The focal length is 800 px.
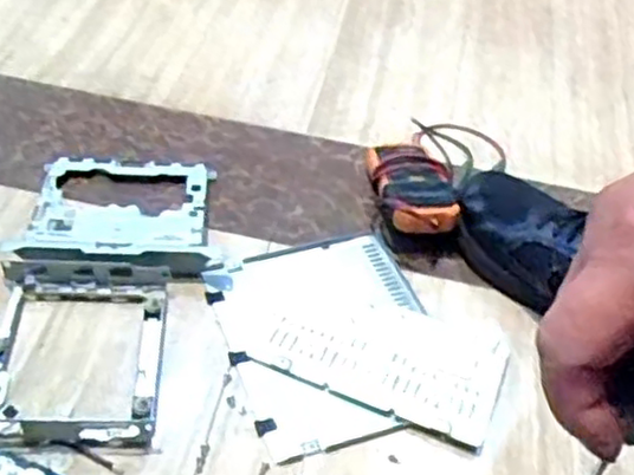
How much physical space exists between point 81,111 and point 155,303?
0.270 m

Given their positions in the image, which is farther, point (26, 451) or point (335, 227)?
point (335, 227)

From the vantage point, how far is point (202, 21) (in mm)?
960

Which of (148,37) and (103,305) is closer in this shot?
(103,305)

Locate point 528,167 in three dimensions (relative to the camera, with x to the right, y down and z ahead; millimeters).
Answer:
(208, -69, 798)

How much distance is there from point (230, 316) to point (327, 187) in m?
0.182

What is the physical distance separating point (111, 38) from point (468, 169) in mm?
426

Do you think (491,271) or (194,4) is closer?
(491,271)

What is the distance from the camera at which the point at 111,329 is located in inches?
24.00

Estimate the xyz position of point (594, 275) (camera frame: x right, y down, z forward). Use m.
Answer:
(0.081, 0.011, 0.239)

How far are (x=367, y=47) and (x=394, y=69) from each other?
0.151ft

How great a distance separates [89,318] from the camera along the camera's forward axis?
619mm

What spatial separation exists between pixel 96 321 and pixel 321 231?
0.205 m

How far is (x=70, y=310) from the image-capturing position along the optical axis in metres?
0.621

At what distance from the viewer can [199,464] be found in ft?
1.764

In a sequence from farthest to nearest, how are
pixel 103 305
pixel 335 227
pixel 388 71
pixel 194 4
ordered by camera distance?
pixel 194 4 → pixel 388 71 → pixel 335 227 → pixel 103 305

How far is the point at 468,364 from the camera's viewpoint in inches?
24.07

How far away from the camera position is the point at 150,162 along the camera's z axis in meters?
0.736

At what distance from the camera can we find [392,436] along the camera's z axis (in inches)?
22.26

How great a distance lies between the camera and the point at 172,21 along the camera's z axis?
3.133ft

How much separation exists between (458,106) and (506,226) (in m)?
0.242

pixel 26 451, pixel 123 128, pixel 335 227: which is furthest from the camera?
pixel 123 128

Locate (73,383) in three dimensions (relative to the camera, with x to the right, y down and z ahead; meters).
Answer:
(-0.175, 0.105, 0.574)
